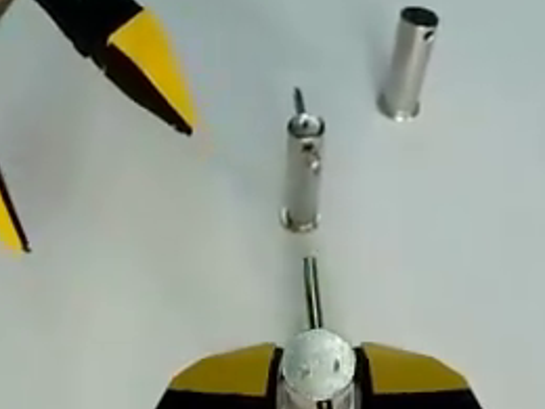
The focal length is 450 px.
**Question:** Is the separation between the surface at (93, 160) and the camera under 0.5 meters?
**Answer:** Yes.

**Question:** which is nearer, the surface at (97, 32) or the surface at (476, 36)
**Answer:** The surface at (97, 32).

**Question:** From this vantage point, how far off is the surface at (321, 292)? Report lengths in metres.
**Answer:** 0.189 meters.

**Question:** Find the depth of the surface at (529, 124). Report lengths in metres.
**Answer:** 0.239 meters.

